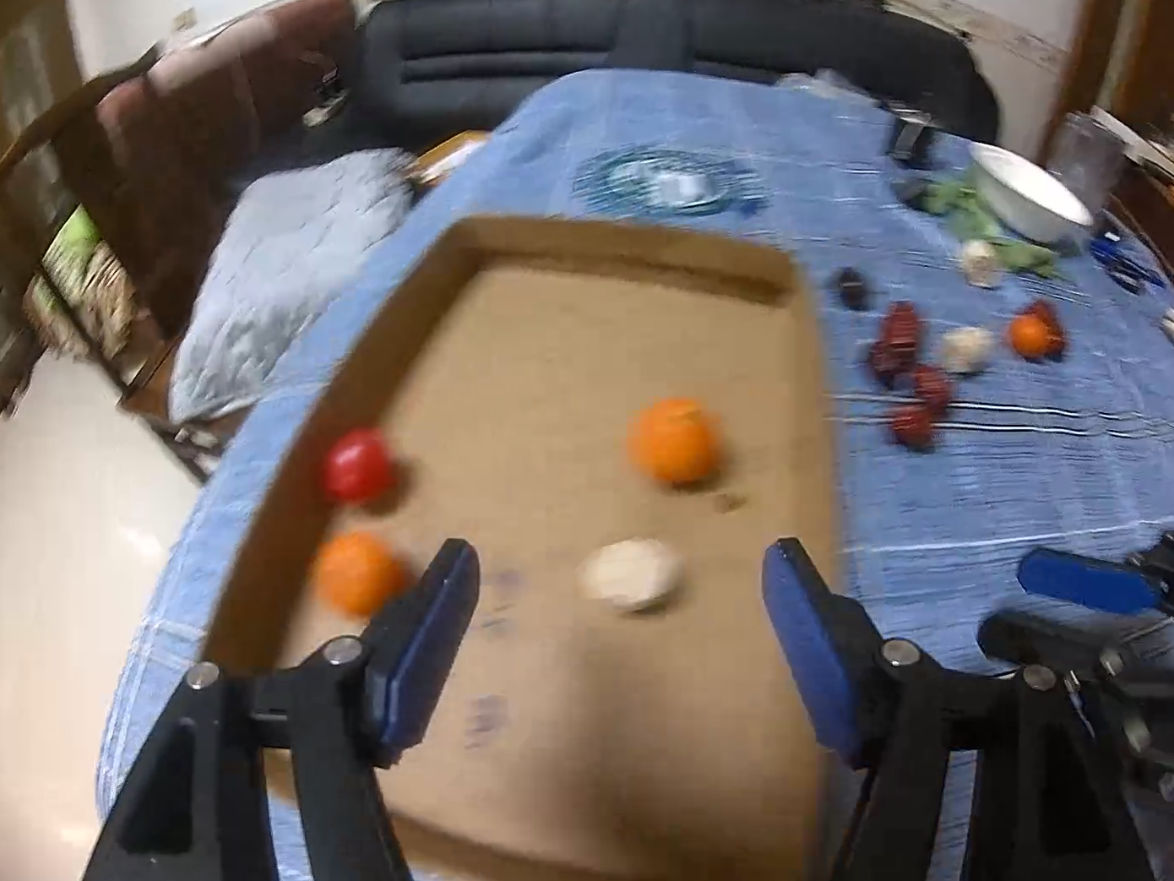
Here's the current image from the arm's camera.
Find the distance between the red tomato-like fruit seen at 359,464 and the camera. Depth: 18.7 cm.
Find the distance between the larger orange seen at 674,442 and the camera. Depth: 19.6 cm.
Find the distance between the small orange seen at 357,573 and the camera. Depth: 15.8 cm.
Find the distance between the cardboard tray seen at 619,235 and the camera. Depth: 27.8 cm.
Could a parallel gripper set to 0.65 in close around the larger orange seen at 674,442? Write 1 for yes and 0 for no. 0
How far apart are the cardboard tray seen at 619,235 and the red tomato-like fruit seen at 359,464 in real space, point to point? 18.2 cm or so.
